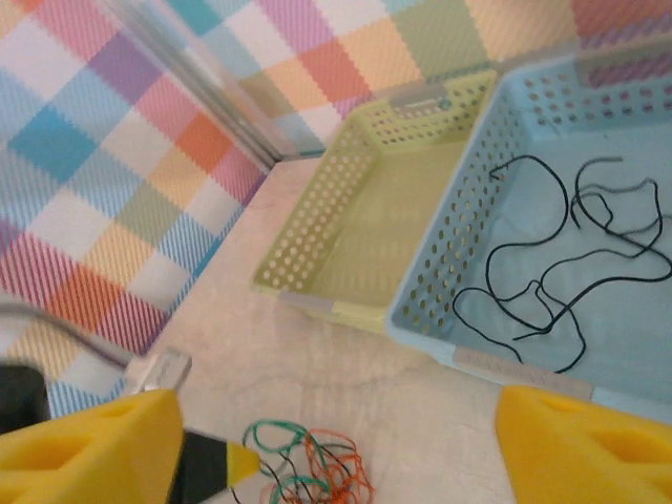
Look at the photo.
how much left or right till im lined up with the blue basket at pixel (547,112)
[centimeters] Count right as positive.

+21

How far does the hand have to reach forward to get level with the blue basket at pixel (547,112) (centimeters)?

36

